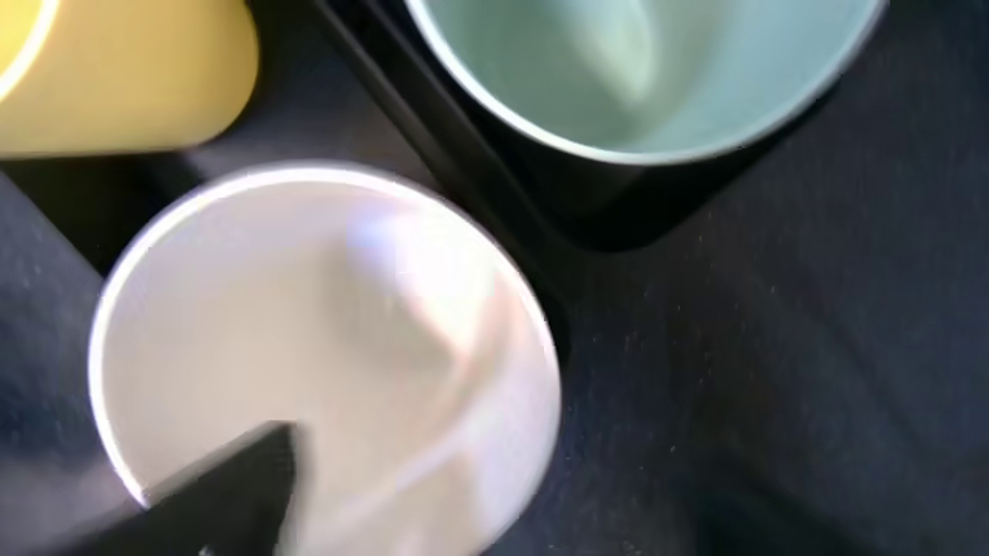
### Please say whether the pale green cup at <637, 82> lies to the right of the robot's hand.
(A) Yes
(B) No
(A) Yes

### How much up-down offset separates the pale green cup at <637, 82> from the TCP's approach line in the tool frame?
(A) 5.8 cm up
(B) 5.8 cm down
(A) 5.8 cm up

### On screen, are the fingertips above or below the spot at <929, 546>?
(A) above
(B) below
(A) above

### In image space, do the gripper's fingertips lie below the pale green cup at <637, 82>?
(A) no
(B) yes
(B) yes

